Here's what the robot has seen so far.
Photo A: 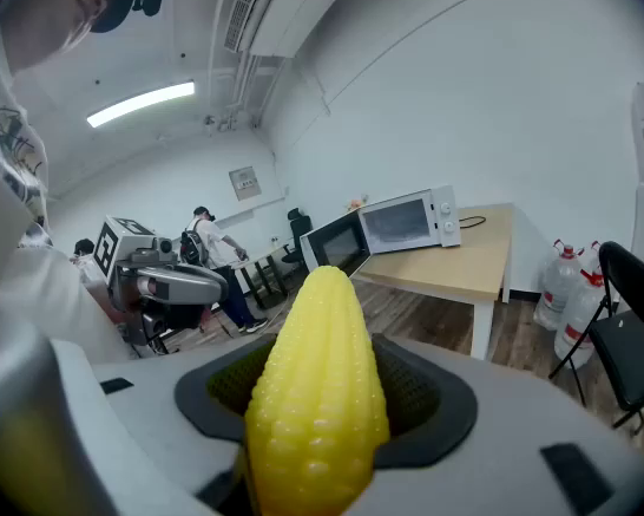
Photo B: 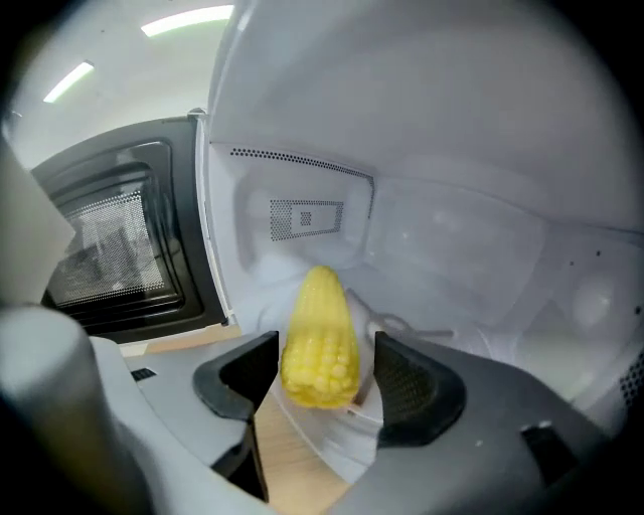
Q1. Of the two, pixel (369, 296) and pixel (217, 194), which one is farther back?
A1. pixel (369, 296)

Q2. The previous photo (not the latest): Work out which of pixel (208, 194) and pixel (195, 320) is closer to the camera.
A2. pixel (195, 320)

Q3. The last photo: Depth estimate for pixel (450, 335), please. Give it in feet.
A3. 0.5

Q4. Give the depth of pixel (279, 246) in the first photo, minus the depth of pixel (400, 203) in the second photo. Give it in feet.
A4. 8.0

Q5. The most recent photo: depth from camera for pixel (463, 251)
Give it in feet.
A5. 0.6

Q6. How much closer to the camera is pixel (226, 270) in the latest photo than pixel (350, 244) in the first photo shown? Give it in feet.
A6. 2.1

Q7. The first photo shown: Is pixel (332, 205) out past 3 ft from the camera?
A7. Yes

